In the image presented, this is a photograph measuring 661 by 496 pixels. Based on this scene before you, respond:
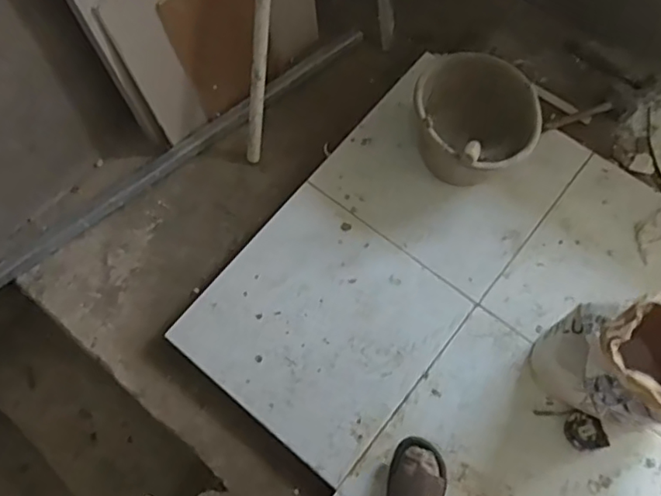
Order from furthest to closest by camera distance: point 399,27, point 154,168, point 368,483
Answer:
point 399,27 > point 154,168 > point 368,483

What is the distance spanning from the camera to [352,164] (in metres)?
1.480

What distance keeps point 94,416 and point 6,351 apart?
0.356 metres

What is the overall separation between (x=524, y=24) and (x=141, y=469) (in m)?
1.612

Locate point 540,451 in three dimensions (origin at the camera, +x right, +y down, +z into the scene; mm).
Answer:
(430, 418, 1213)

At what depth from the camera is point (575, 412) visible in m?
1.208

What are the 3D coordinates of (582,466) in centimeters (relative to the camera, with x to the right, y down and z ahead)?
(50.8, 44.1, 119.8)

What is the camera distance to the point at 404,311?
1.331 meters

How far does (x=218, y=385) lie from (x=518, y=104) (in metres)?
0.902

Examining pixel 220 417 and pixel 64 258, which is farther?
pixel 64 258

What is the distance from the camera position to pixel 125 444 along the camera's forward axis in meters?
1.548

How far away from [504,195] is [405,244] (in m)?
0.279

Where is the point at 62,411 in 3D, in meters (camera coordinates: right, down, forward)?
(-0.751, 0.458, 1.607)

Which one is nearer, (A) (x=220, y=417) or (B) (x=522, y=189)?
(A) (x=220, y=417)

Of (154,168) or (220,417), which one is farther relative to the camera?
(154,168)

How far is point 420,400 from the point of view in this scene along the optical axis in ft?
4.120

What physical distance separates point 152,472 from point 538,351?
102.1cm

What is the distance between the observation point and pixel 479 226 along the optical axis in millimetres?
1430

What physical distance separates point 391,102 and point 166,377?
35.10 inches

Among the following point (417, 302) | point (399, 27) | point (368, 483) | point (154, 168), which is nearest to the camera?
point (368, 483)

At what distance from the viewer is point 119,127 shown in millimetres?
1472

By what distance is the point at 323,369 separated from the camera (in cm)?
128.9

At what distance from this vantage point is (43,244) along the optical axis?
1.456 meters
